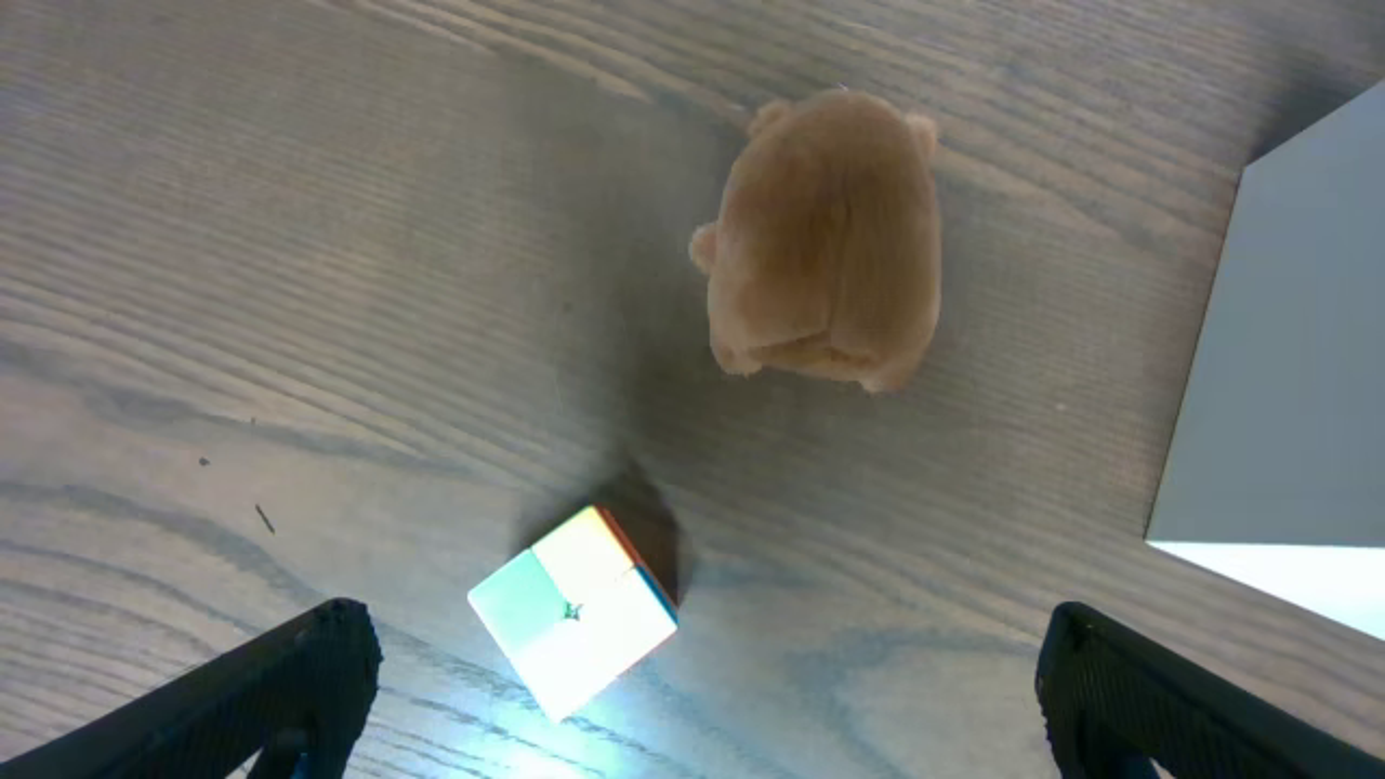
**Question:** A point one quarter of the way from the plush toward the small multicoloured cube at x=574, y=606 lies on which side of the plush, right or left? Format: JSON
**Answer:** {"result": "left"}

**Question:** From the camera's view, which side of the small multicoloured cube at x=574, y=606 should you push, left or right, to slide it away from the plush? Format: JSON
**Answer:** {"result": "right"}

